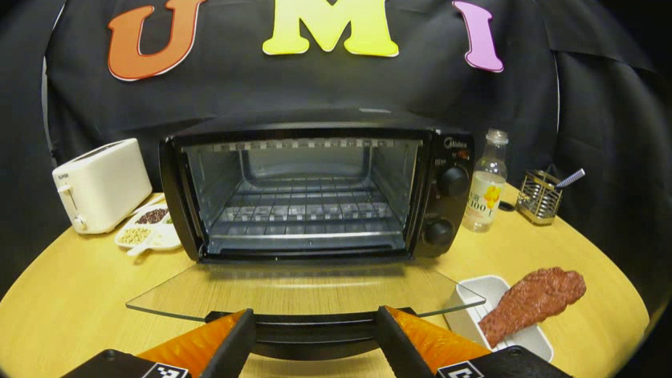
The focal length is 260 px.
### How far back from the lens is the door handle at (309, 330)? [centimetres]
13.0 cm

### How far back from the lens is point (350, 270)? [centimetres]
29.9 cm

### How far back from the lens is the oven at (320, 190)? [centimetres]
42.4 cm

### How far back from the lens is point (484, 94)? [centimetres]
58.6 cm

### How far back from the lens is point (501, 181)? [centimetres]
33.6 cm

